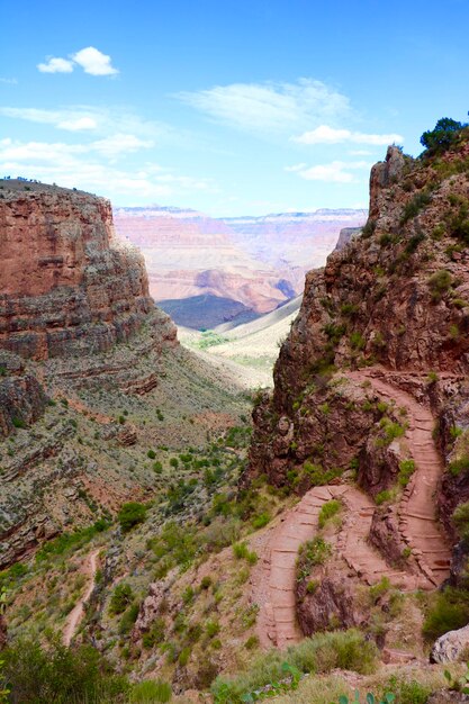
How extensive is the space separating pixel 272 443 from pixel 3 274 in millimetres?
42714

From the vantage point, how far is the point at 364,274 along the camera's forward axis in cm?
2241

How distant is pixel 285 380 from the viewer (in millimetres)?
23422

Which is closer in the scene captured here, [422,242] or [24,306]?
[422,242]

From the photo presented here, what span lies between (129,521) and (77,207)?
39947 mm

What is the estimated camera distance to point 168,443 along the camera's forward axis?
55719 millimetres

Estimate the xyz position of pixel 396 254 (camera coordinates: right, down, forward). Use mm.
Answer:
(5825, -3499, 21078)

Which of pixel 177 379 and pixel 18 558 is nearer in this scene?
pixel 18 558

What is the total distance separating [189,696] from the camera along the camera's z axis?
40.0ft

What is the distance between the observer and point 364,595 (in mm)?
12430

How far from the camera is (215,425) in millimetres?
62844

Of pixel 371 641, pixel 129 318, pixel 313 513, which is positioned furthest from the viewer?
pixel 129 318

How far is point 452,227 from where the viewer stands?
19.6m

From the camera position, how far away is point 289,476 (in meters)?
20.1

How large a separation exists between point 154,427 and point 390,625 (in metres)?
47.0

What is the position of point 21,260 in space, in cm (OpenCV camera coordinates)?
(-2054, -886, 5662)

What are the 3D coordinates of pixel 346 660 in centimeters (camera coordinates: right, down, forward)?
(196, 538, 1022)

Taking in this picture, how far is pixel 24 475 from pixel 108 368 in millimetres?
22840

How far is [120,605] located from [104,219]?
5563 cm

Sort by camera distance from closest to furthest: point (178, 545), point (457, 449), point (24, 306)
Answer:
1. point (457, 449)
2. point (178, 545)
3. point (24, 306)

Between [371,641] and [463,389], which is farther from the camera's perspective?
[463,389]

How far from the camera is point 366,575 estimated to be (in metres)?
13.0

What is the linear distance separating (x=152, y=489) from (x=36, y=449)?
951 cm
